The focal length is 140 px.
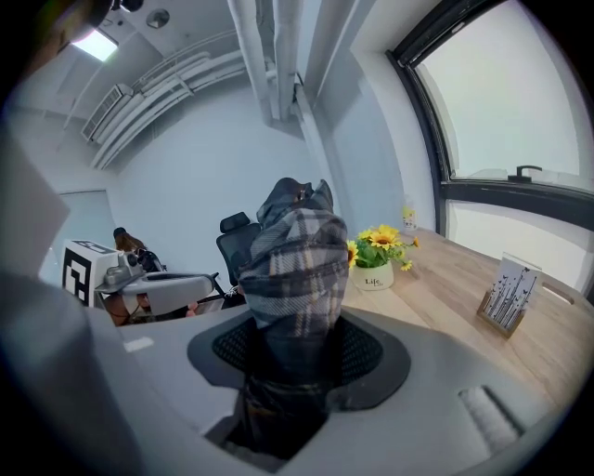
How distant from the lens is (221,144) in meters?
1.41

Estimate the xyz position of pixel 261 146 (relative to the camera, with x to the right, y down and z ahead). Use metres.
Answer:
(-0.438, -1.056, 1.479)

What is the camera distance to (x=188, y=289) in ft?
0.39

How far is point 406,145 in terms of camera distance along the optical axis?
524 mm

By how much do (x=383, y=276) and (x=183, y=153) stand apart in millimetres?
2334

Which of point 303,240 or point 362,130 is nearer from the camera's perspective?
point 303,240

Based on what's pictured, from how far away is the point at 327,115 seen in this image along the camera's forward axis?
1.05 metres

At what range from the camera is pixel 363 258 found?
356 millimetres

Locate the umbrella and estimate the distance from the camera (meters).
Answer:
(297, 261), 0.069 meters

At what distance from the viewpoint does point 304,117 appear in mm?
1011

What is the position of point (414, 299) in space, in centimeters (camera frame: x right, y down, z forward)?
(29.7, 16.6, 27.6)

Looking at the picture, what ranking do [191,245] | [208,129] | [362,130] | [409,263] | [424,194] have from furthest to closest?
[191,245], [208,129], [362,130], [424,194], [409,263]

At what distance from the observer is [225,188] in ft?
5.05

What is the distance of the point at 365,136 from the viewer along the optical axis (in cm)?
71.9

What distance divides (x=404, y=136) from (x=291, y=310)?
0.88 metres

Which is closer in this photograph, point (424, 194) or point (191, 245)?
point (424, 194)

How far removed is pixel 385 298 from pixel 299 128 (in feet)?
6.18

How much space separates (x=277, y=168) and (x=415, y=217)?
1468 millimetres
